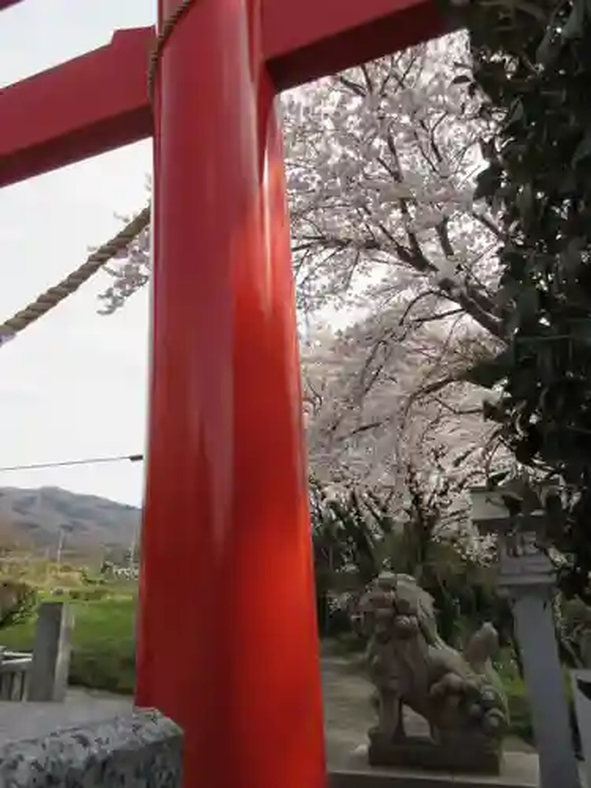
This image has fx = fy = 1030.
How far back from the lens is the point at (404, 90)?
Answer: approx. 631 cm
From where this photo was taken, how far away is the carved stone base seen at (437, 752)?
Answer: approx. 465 cm
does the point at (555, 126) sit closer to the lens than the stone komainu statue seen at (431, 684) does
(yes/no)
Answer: yes
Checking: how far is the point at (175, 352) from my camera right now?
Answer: approx. 326 cm
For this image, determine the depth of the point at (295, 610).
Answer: approx. 309 cm
